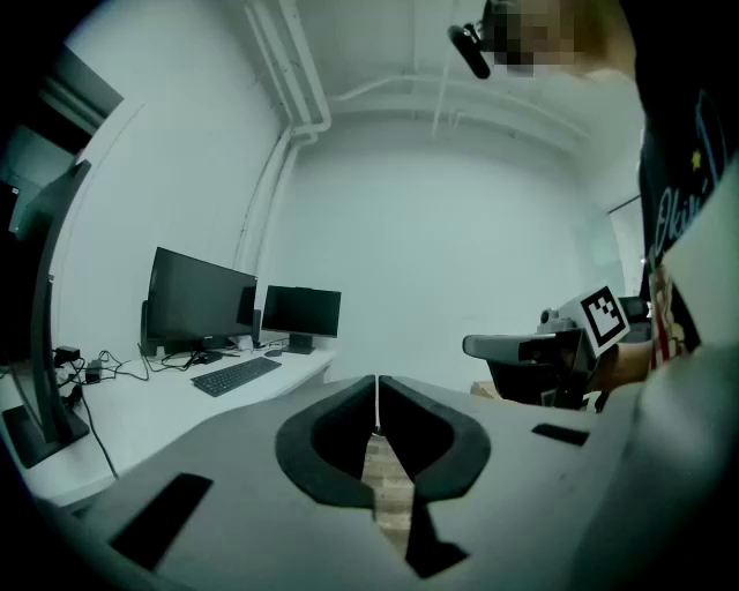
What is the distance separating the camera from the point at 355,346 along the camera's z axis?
52.91 inches

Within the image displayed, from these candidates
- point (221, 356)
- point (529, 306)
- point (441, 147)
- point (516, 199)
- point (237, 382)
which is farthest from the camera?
point (441, 147)

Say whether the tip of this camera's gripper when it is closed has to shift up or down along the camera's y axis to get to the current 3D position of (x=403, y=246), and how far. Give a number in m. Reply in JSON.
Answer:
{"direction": "up", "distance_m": 0.451}

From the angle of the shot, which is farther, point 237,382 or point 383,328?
point 383,328

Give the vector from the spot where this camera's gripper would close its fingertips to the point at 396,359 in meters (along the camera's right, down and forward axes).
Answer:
(0.182, 0.468, 1.204)

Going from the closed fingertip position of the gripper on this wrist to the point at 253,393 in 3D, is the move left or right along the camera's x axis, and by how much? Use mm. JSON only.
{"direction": "left", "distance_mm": 407}

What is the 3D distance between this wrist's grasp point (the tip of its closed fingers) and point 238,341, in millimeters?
1155

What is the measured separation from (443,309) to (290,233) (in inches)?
60.11

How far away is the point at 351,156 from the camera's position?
5.256ft

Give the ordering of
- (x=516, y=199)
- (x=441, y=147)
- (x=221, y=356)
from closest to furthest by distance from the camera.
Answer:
(x=221, y=356) → (x=516, y=199) → (x=441, y=147)

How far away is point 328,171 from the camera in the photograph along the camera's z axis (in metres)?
1.588

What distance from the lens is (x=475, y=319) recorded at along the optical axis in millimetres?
1316

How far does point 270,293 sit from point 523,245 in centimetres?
225.9

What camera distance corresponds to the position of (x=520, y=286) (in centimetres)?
131.1

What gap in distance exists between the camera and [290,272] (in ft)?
4.760

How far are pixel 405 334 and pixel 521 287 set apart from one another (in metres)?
1.159

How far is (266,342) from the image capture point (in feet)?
3.896

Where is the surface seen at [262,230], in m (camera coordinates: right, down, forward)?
(-0.925, -0.534, 1.280)

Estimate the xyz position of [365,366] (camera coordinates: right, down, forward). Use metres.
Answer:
(-0.056, 0.580, 1.319)

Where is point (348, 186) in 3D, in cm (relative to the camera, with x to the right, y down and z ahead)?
(-23.9, -105.2, 154.2)

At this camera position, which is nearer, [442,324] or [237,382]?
[237,382]

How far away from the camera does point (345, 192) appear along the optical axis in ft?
5.031

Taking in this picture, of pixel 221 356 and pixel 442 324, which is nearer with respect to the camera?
pixel 221 356

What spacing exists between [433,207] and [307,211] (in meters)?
1.185

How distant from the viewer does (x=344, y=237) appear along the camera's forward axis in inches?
57.76

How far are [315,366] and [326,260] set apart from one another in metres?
0.896

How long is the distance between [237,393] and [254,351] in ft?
1.880
